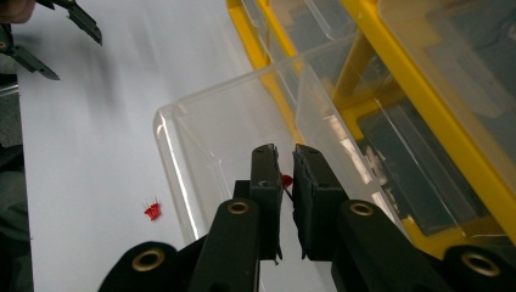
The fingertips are eight inches off the table.
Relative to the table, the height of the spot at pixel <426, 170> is five inches.
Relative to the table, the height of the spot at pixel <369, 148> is five inches.
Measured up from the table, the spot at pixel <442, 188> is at five inches.
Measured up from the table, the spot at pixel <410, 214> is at four inches.
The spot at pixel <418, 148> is five inches above the table.
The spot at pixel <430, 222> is four inches above the table.
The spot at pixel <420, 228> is four inches above the table.
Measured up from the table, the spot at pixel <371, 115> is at five inches.
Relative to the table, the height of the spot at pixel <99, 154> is zero inches.
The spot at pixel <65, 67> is zero inches above the table.
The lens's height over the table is twelve inches.
